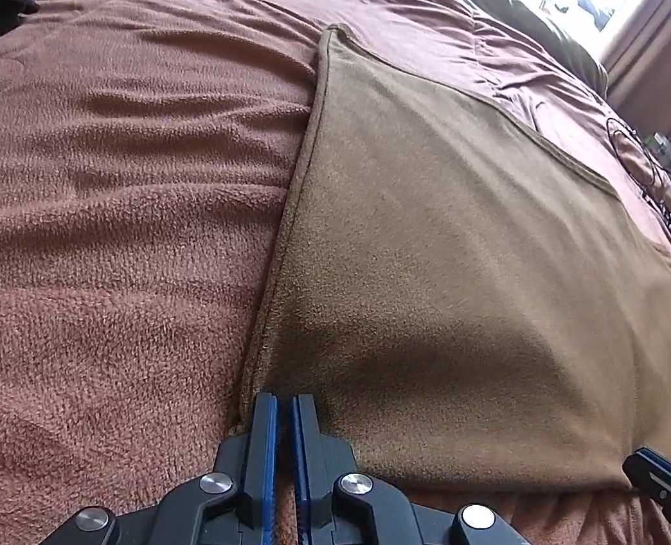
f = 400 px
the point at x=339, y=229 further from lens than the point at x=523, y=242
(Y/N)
N.
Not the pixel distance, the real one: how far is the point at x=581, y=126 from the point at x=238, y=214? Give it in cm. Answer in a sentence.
The actual distance between the point at x=581, y=126 and the point at x=238, y=214 is close to 72.7 cm.
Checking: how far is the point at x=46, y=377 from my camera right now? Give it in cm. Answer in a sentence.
The point at x=46, y=377 lies at roughly 8.6 cm from the camera.
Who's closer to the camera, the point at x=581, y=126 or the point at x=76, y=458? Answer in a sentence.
Between the point at x=581, y=126 and the point at x=76, y=458, the one closer to the camera is the point at x=76, y=458.
